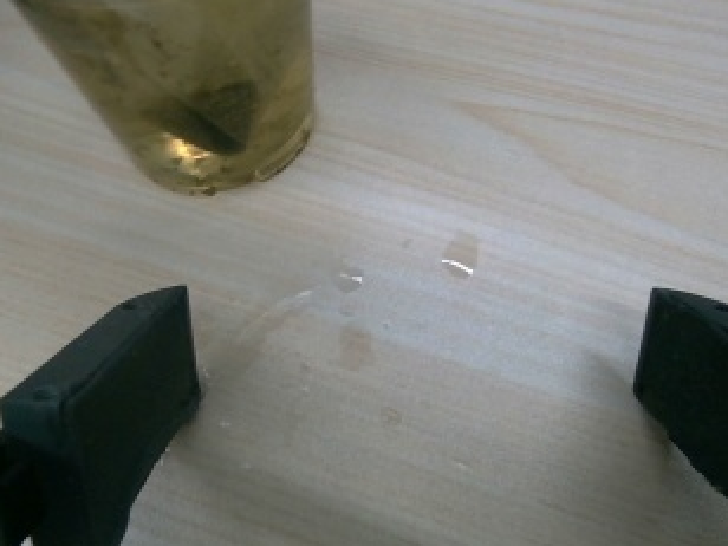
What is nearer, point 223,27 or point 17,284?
point 223,27

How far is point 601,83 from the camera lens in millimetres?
139

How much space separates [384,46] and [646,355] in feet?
0.36

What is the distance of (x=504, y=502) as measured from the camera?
0.09 m

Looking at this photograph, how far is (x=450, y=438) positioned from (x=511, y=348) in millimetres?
22

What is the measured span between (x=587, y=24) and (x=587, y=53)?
1.3cm

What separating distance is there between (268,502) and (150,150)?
7.5 cm

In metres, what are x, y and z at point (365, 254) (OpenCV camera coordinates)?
(0.000, -0.004, 0.114)

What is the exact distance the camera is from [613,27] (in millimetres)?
150

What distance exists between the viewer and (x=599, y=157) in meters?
0.13

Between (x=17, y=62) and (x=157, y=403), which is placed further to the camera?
(x=17, y=62)

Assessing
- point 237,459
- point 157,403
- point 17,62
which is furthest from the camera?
point 17,62

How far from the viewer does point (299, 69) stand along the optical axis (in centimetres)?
10.9

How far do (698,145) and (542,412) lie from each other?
84 mm

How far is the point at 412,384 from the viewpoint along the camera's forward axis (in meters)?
0.10

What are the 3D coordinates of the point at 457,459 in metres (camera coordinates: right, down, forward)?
(0.017, 0.034, 0.092)

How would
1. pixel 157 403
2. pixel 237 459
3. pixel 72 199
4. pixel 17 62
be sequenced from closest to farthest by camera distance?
pixel 157 403
pixel 237 459
pixel 72 199
pixel 17 62

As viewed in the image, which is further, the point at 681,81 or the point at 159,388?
the point at 681,81

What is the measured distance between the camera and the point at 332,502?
0.292ft

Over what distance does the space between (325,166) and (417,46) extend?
0.168 ft

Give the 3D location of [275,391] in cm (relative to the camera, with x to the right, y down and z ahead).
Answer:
(-1.7, 2.3, 9.9)

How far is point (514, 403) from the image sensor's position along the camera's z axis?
0.319 feet

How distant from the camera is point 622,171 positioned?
12.4 cm
